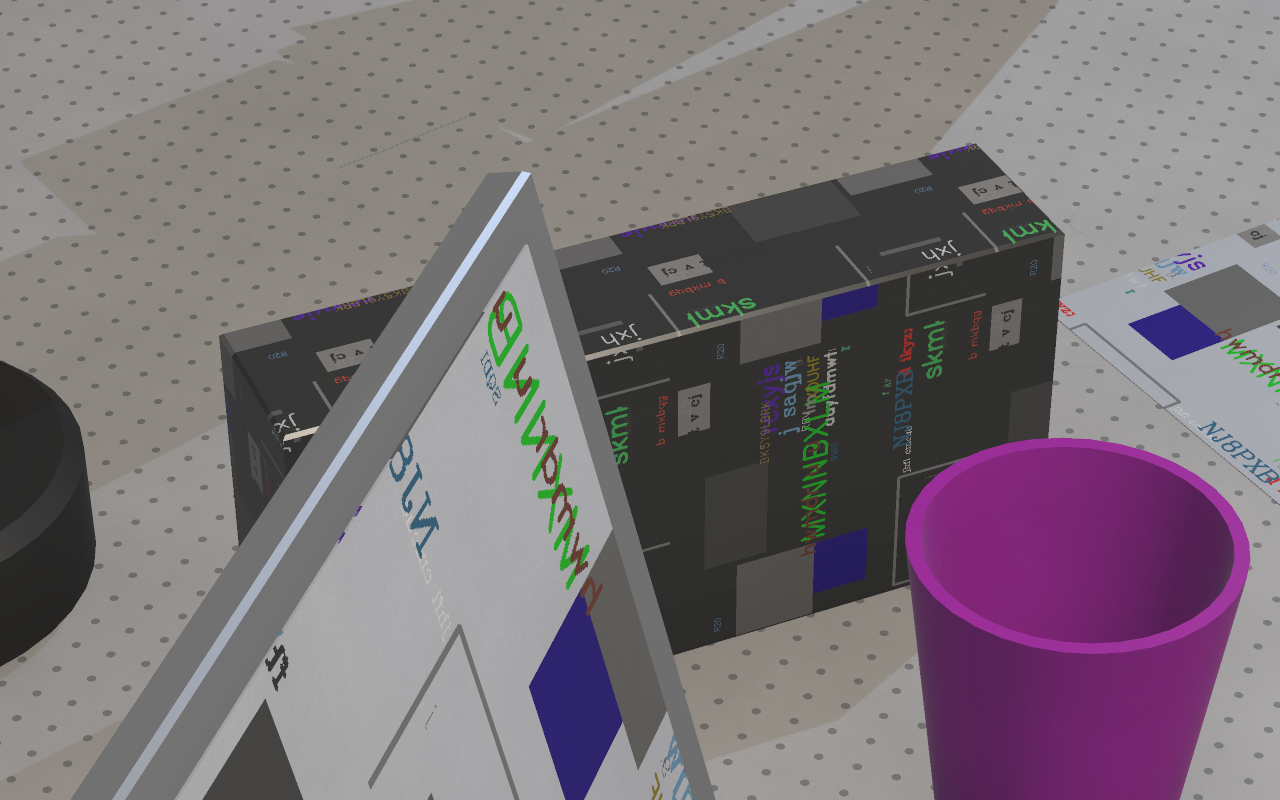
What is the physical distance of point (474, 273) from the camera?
1.792ft

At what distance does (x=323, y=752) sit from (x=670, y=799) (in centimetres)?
12.9

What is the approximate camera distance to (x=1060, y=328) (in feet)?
2.84

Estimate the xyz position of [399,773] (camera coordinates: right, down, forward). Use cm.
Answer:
(-3.6, 5.5, 51.8)

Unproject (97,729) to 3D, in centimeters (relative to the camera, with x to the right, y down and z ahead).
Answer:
(-11.6, 7.1, 74.8)

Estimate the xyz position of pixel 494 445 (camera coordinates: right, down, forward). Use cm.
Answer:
(-2.3, 0.7, 55.1)

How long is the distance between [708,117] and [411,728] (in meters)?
0.44

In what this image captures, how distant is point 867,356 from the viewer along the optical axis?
0.74 m

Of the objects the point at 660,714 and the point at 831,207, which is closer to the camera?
the point at 660,714

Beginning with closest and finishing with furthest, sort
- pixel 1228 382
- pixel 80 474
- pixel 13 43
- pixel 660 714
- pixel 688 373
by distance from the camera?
pixel 660 714
pixel 688 373
pixel 80 474
pixel 1228 382
pixel 13 43

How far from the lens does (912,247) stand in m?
0.74

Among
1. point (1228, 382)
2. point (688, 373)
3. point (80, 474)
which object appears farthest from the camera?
point (1228, 382)

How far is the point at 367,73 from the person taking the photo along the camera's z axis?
37.96 inches

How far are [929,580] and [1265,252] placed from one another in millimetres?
259

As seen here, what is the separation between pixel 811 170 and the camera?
92.4 cm

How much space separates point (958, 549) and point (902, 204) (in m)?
0.09

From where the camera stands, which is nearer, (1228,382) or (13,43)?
(1228,382)

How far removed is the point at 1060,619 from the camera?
719 mm

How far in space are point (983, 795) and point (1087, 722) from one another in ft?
0.11

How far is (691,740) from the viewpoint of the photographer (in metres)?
0.62

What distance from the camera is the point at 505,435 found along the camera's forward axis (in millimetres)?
554

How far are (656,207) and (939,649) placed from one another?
0.867 feet
